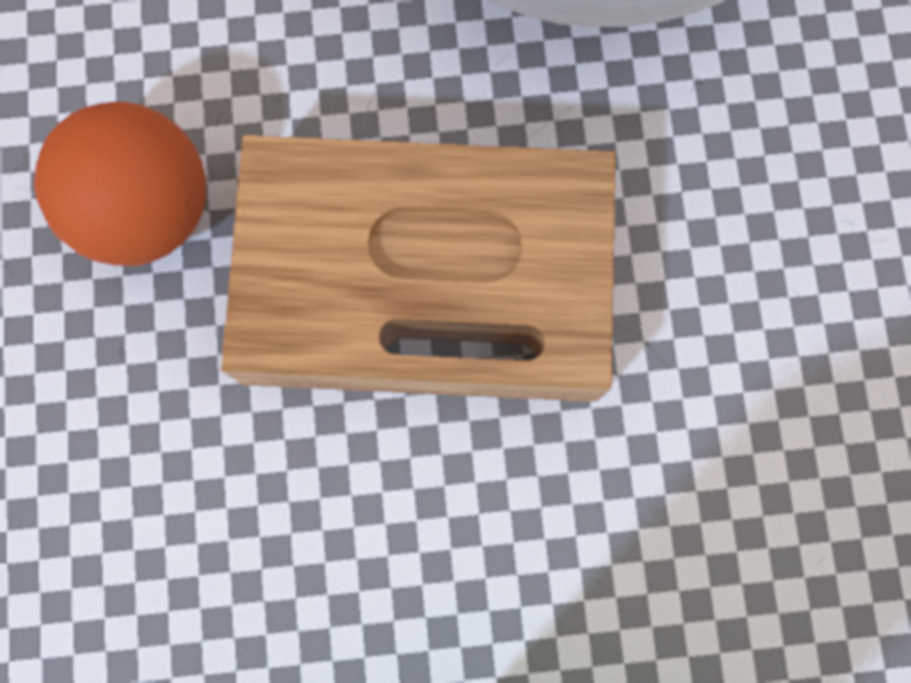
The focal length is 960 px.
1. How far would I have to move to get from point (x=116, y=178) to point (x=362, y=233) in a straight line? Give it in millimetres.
Around 64 millimeters.
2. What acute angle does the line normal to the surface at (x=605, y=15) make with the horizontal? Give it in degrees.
Around 13°.
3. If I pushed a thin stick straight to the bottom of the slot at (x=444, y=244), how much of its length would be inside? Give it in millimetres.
Around 4 millimeters.
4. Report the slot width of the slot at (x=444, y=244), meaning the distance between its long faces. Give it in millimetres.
Around 20 millimeters.
